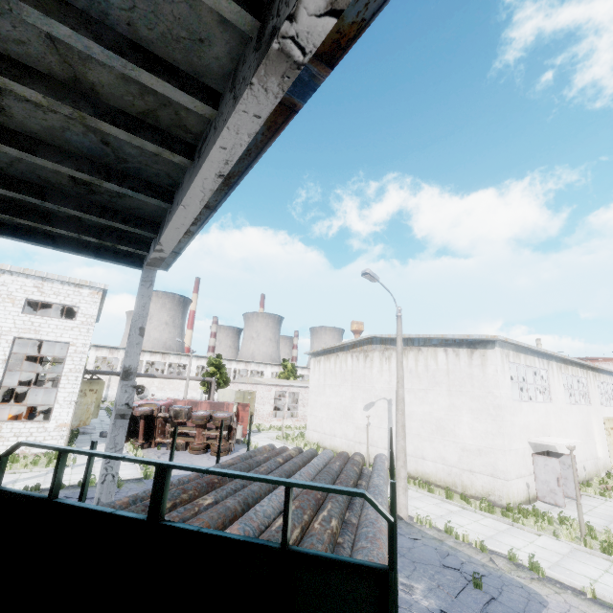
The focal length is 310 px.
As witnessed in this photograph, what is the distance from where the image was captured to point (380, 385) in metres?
21.7

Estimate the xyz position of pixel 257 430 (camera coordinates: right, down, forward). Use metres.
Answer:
(-5.36, 13.47, 33.28)

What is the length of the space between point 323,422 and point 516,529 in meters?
15.3

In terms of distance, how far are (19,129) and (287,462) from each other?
679 cm

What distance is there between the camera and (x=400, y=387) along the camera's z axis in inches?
543

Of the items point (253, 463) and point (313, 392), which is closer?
point (253, 463)

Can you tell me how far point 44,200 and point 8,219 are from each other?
2.00 m

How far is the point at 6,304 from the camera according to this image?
765 inches

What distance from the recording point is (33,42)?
3.29m

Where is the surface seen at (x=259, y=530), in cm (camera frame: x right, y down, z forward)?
(-47, 221, 303)

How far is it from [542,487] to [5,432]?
30.4 meters

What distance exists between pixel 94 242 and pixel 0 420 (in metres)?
19.3

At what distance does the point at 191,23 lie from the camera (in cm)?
310

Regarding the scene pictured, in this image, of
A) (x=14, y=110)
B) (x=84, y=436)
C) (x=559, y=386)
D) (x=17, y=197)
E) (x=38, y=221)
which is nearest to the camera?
(x=14, y=110)

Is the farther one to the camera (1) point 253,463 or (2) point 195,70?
(1) point 253,463

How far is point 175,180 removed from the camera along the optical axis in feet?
17.3

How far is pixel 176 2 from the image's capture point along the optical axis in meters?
2.94

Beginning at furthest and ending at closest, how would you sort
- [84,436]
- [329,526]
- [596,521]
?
[84,436], [596,521], [329,526]

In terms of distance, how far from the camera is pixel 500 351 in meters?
16.3

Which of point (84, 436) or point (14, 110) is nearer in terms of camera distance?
point (14, 110)

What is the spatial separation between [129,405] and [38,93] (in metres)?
5.63

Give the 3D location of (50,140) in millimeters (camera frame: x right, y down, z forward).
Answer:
(-3768, -2444, 4508)

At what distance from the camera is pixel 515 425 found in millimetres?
15852
